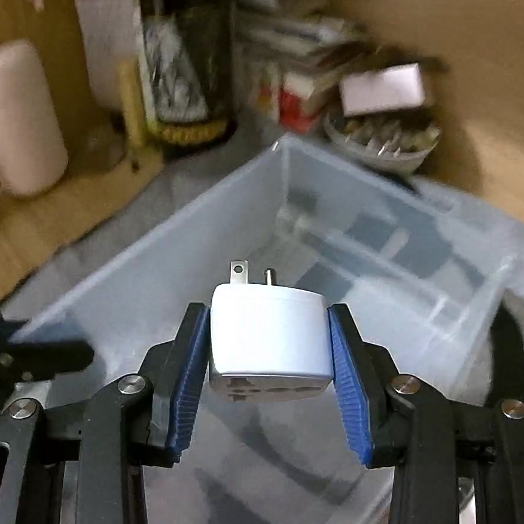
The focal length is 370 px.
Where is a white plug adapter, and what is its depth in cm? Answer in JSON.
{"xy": [269, 338], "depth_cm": 10.1}
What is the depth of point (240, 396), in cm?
11.1
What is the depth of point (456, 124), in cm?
32.9
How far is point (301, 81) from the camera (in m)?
0.298
